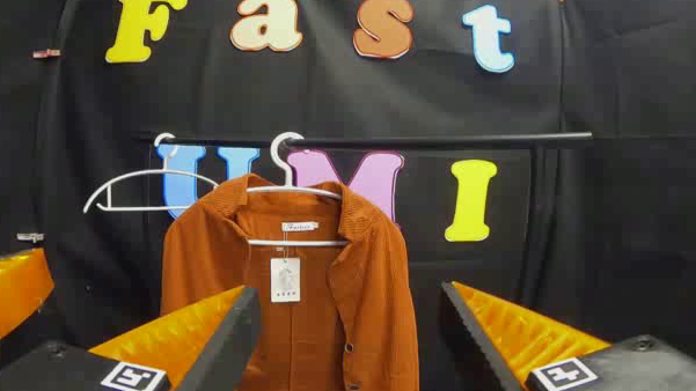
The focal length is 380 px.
Operator: Calculate the distance from the point at (x=325, y=229) to the point at (x=116, y=54). Answer in inches.
Robot: 38.5
Operator: Ranking the point at (x=429, y=262) and the point at (x=325, y=229) by distance from the camera, which comes out farther?
Robot: point at (x=429, y=262)
Operator: Depth estimate for the point at (x=548, y=39), please. Answer in inches.
Robot: 45.7
Operator: The point at (x=116, y=54) is how far from the camera? Answer in inches.
Robot: 37.8
Operator: I want to know how far the point at (x=160, y=178) is from the camera. Answer in inches.
Robot: 40.6
Operator: Compute the depth of the point at (x=454, y=35) in camera coordinates. Answer in inches.
Robot: 43.7
Operator: distance camera the point at (x=439, y=283)
Answer in inches.
Robot: 44.7
